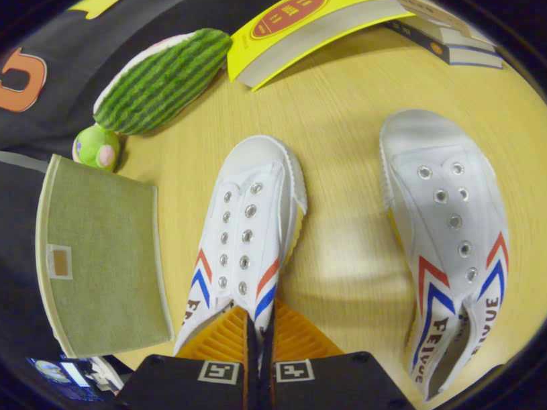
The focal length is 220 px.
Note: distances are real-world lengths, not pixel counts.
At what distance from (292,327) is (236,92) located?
0.315 m

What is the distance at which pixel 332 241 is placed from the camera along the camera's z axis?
0.554 ft

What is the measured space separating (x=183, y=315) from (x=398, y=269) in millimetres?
241

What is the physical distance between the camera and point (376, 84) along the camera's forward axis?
179 millimetres

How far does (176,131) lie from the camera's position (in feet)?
1.000

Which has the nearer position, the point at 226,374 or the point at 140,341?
the point at 226,374

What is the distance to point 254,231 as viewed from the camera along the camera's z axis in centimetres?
12.2

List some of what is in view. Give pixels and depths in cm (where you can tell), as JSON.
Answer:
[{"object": "olive-green fabric storage box", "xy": [103, 260], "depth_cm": 17.8}, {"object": "small green toy", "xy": [96, 147], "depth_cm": 32.6}, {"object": "wooden table", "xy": [337, 119], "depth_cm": 19.1}, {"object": "yellow book", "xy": [304, 25]}, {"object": "watermelon-striped plush", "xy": [163, 82], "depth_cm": 22.4}]

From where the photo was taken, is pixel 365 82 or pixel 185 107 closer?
pixel 365 82

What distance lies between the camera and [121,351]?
13.9 cm

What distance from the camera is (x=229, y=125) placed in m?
0.252

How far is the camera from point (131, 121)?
269mm

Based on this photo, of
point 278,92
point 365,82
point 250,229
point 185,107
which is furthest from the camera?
point 185,107

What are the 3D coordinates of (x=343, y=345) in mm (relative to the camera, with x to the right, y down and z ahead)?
(63, 135, 138)

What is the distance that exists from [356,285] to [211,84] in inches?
14.94

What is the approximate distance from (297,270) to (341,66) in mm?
272

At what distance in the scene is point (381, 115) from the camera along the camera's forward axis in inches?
6.76

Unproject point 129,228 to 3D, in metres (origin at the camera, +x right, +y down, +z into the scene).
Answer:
(-0.181, 0.032, 0.229)
